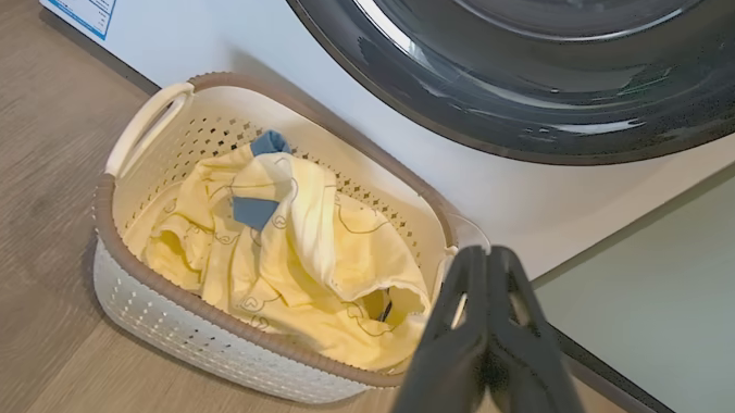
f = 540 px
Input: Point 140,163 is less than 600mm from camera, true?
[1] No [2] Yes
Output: [2] Yes
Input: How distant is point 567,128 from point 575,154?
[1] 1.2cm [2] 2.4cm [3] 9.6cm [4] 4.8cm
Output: [2] 2.4cm
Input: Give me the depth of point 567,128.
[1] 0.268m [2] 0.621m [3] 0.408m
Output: [3] 0.408m
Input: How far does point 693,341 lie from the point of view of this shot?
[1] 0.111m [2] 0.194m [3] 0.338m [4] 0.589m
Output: [4] 0.589m
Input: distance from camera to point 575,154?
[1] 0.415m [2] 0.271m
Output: [1] 0.415m
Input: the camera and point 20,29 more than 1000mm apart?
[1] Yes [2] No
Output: [2] No
